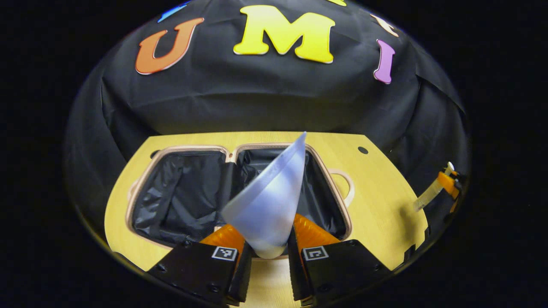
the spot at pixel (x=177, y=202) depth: 211mm
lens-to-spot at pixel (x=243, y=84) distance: 376mm
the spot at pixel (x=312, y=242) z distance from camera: 76mm
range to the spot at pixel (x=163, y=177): 253mm
